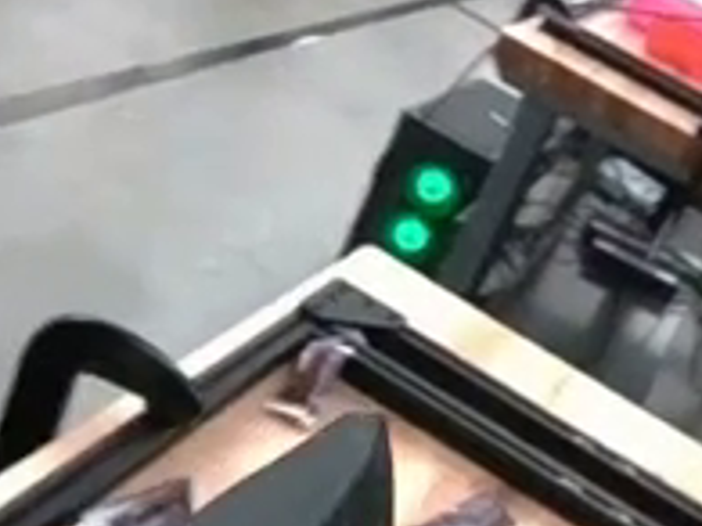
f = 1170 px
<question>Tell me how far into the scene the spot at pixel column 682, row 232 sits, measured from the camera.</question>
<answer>It's about 2883 mm away.</answer>
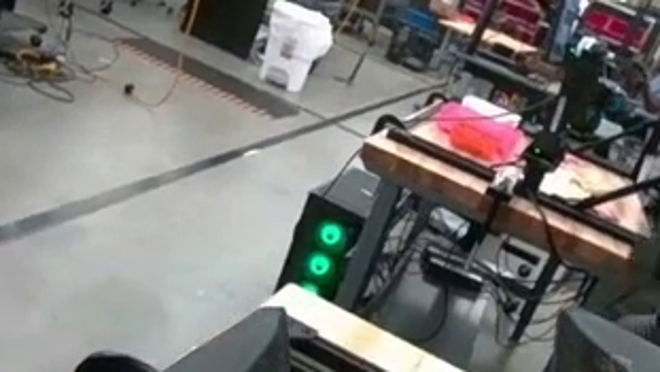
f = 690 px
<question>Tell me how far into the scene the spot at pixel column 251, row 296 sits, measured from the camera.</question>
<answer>It's about 2577 mm away.</answer>
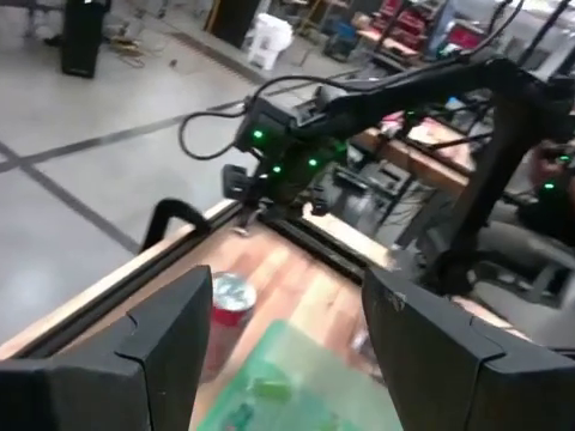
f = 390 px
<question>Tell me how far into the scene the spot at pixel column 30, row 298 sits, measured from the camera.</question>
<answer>It's about 1316 mm away.</answer>
